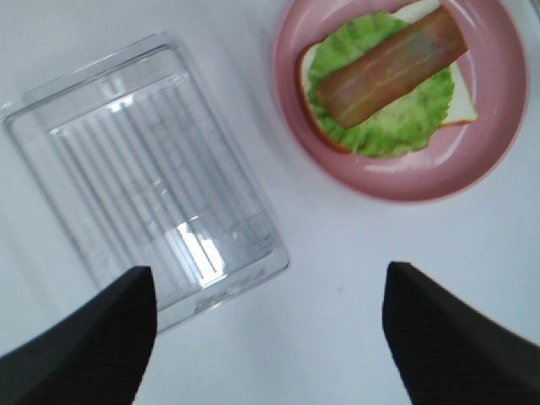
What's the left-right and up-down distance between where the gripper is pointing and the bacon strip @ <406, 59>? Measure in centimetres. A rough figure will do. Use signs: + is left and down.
(-11, -5)
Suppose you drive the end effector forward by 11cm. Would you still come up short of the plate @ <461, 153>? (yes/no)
yes
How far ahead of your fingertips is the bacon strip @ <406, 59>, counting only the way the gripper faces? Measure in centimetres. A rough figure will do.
23
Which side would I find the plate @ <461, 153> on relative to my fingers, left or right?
right
